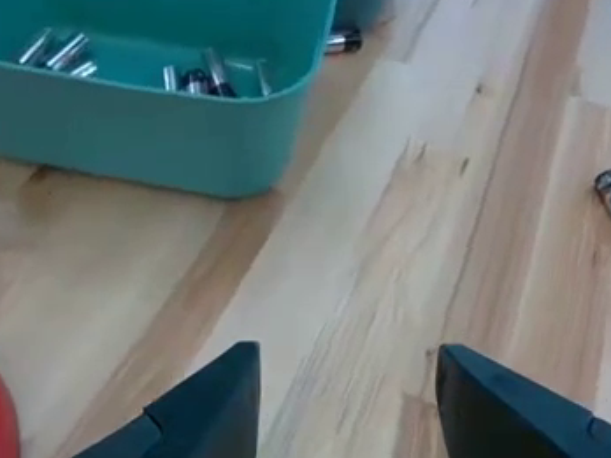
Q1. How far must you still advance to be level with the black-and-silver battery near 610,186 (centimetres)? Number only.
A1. 23.1

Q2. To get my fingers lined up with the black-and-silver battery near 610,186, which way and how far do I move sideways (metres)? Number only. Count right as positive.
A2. +0.168

